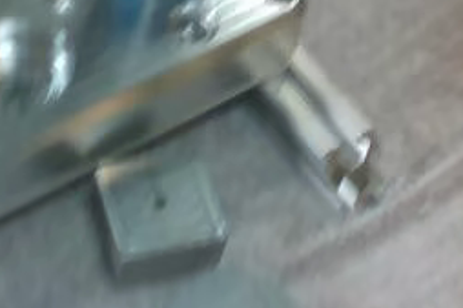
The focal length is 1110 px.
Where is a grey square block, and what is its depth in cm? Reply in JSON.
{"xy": [166, 225], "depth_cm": 39.6}
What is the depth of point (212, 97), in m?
0.425
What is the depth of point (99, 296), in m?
0.412
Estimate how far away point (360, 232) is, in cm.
42.6
